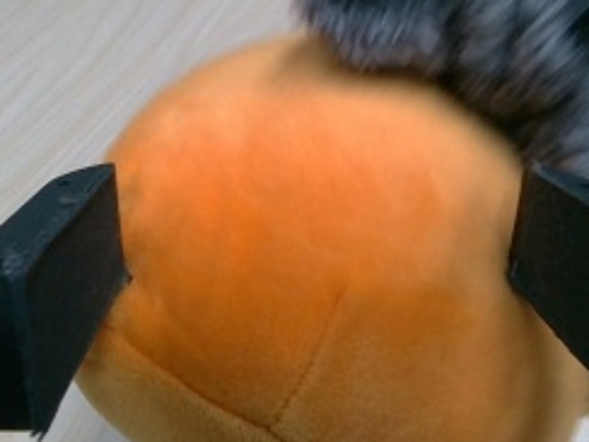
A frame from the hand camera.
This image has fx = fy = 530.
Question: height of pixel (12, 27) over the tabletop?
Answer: 0.0 cm.

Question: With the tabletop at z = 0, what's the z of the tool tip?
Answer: 8.3 cm.

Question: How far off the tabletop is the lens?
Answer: 17.2 cm.

